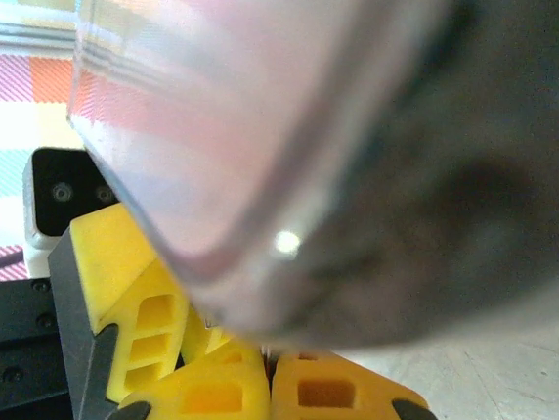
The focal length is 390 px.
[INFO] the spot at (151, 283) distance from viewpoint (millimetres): 92
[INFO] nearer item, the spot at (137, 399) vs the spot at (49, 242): spot at (137, 399)
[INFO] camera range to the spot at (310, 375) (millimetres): 72
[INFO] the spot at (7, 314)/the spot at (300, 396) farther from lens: spot at (7, 314)
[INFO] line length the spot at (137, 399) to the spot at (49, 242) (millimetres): 119
